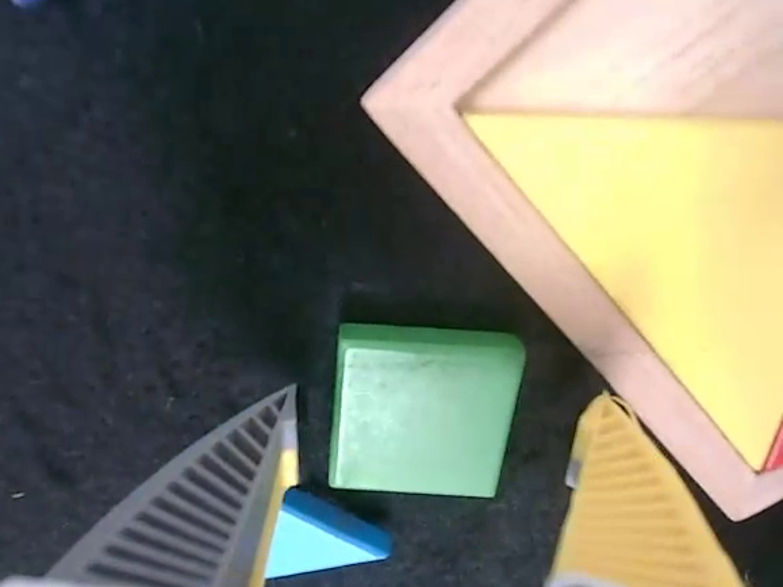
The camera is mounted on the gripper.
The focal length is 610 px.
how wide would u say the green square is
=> 3.5 cm
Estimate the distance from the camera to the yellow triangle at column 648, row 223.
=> 11.0 cm
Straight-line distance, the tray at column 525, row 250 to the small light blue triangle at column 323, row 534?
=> 7.2 cm
